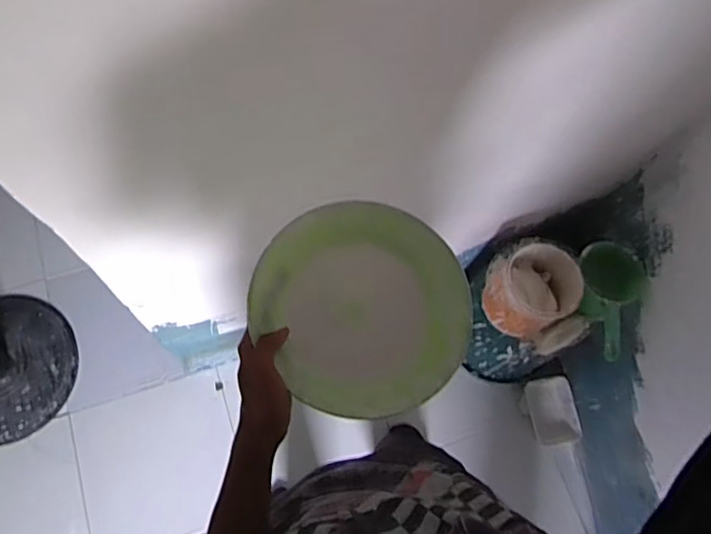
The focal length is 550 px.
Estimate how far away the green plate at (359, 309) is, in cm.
55.2
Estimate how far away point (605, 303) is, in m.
1.132
